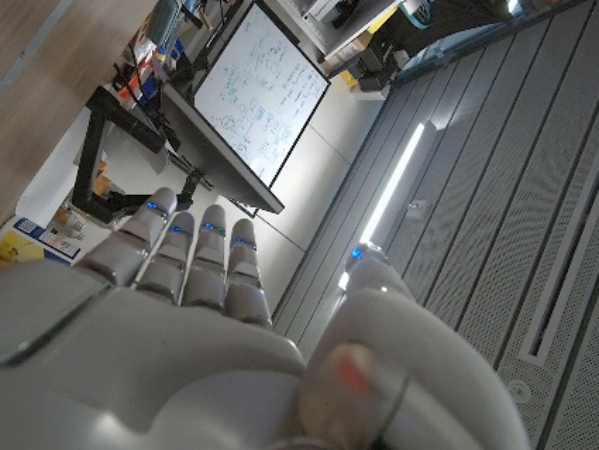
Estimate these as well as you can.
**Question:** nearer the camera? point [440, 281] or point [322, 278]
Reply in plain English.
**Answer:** I'd say point [440, 281].

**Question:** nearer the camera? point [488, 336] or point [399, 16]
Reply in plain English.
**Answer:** I'd say point [488, 336].

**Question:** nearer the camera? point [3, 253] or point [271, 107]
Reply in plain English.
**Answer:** I'd say point [3, 253].

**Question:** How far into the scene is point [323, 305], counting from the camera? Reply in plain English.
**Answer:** Point [323, 305] sits about 2.24 m away.

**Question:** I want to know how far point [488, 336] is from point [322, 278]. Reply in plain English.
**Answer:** Estimated: 1.18 m.

